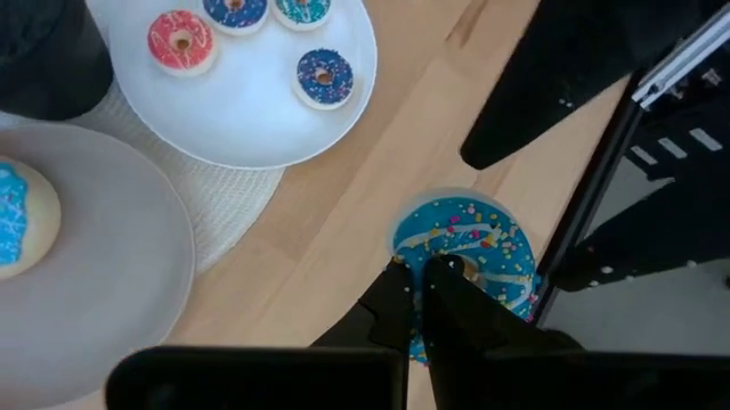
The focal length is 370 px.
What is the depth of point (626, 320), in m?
1.353
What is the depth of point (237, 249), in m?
0.288
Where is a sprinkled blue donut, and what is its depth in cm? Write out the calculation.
Location: (323, 60)
Edges: (298, 76), (353, 76)
Apparent size = 353 - 298 = 55 px
Real size ≈ 4.4 cm
Distance = focal length * real size / apparent size = 370 * 4.4 / 55 = 29.6 cm
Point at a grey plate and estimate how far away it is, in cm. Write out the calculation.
Location: (92, 306)
Edges: (97, 133), (97, 387)
Apparent size = 387 - 133 = 254 px
Real size ≈ 17.3 cm
Distance = focal length * real size / apparent size = 370 * 17.3 / 254 = 25.2 cm
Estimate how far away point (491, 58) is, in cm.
35.8
